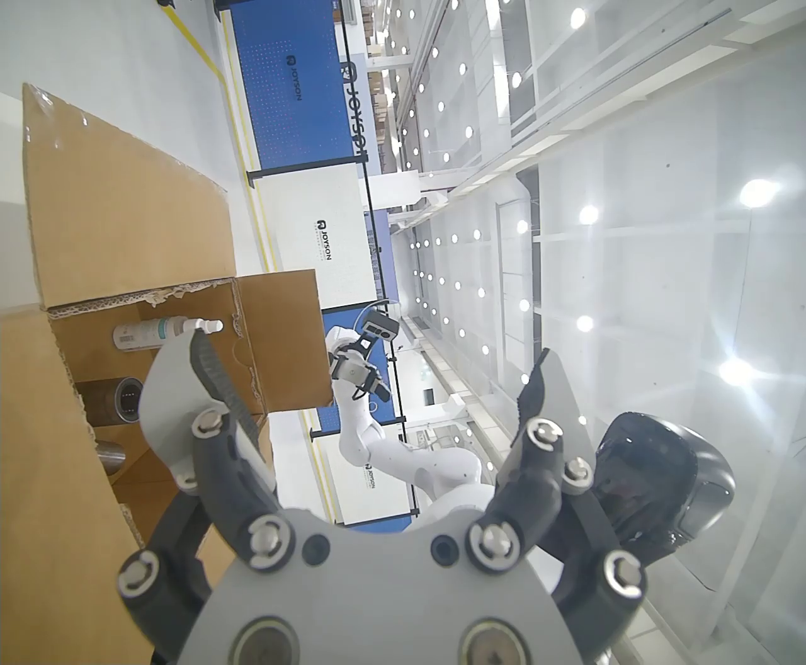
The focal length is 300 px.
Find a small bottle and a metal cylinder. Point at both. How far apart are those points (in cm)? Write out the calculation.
Small bottle: at (152, 333), depth ≈ 38.1 cm
Metal cylinder: at (110, 400), depth ≈ 30.6 cm
Difference in the image plane ≈ 7.3 cm
Depth difference = 38.1 - 30.6 = 7.5 cm
Straight-line distance = sqrt(difference in the image plane^2 + depth difference^2) = sqrt(7.3^2 + 7.5^2) = 10.5 cm
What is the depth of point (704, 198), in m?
2.744
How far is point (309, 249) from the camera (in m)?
2.855
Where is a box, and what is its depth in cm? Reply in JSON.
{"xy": [133, 238], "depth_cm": 22.2}
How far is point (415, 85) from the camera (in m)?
7.356
